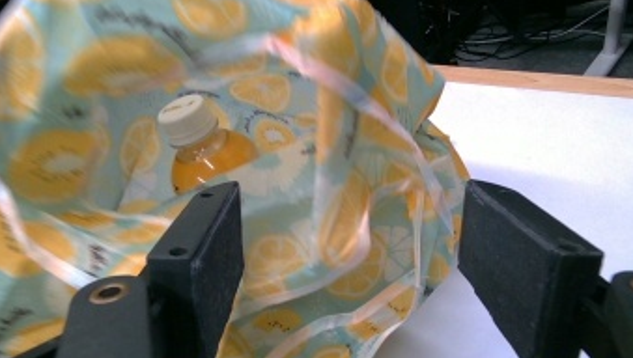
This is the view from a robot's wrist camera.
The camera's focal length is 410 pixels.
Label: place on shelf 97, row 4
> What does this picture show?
A robot gripper's two black fingers are in front of an open fruit-print bag with a capped bottle inside, on a white table.
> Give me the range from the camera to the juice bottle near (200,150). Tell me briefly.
Looking through the camera, the juice bottle near (200,150) is about 24.2 centimetres away.
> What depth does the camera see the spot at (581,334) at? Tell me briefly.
From the viewpoint of this photo, the spot at (581,334) is 6.9 centimetres away.
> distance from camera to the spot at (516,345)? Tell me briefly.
The spot at (516,345) sits 7.8 centimetres from the camera.
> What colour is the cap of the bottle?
White
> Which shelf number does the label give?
Shelf 97
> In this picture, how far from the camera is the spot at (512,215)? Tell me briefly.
Looking through the camera, the spot at (512,215) is about 8.0 centimetres away.
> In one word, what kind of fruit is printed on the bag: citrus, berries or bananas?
Citrus
